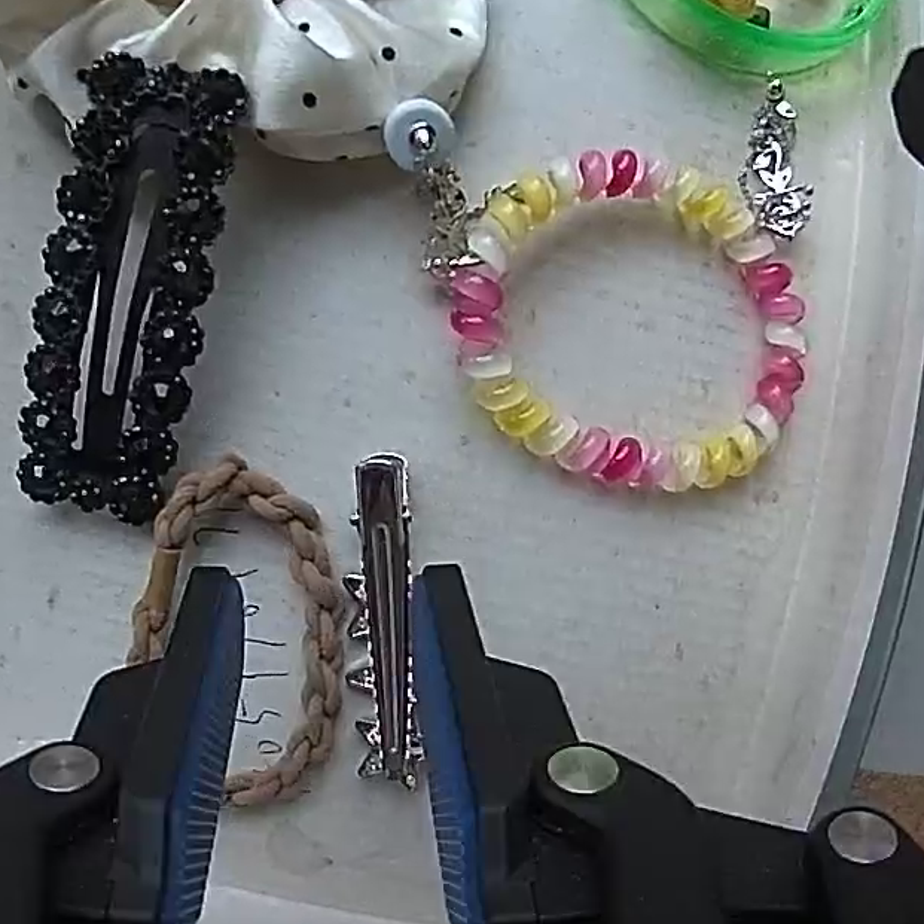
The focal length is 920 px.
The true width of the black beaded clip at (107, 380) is 2.7 centimetres.
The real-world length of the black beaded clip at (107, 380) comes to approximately 7.9 centimetres.
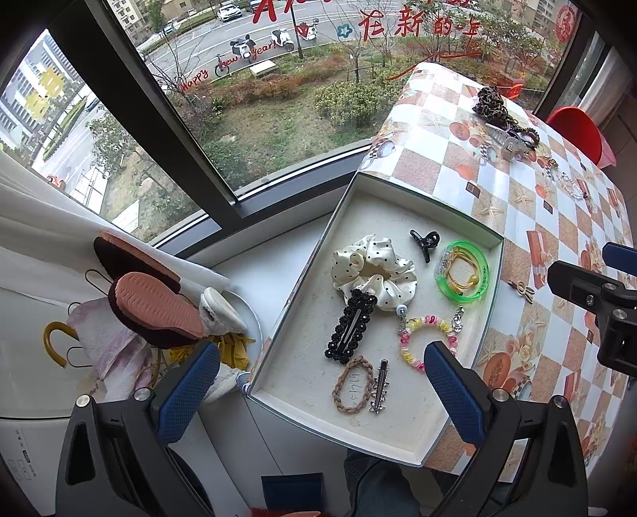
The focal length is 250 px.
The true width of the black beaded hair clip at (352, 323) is 2.8 centimetres.
